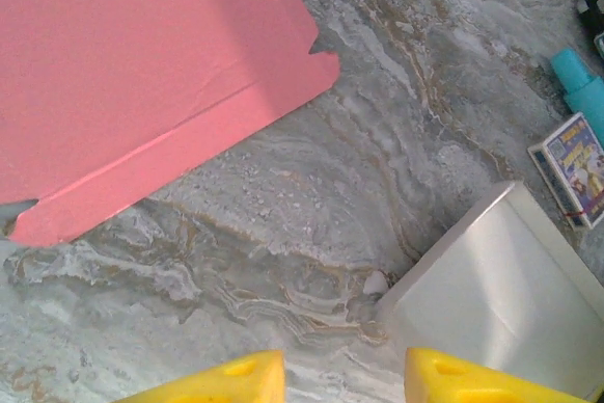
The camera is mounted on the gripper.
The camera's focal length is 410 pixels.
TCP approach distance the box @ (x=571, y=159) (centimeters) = 27.0
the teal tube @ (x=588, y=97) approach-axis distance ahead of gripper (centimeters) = 29.8
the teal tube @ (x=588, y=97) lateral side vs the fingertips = right
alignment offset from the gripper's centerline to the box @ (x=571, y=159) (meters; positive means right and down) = (0.198, 0.033)
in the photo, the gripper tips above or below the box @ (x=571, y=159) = below
